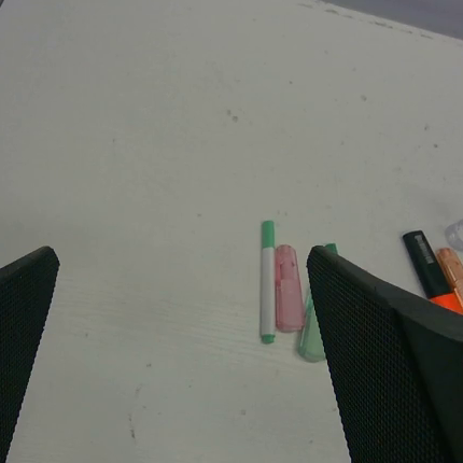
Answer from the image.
Q: To slide the pink highlighter @ (288, 284) away from the small orange highlighter @ (456, 274), which way do I push it, left or right, from the camera's view? Return JSON.
A: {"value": "left"}
Q: Sweeping across the image from its right edge, which of the small orange highlighter @ (456, 274) or the green highlighter @ (312, 350) would the gripper draw level with first? Return JSON.
A: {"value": "the small orange highlighter"}
Q: If the camera pans left, will the green highlighter @ (312, 350) drift toward the middle of the frame? Return JSON.
A: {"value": "no"}
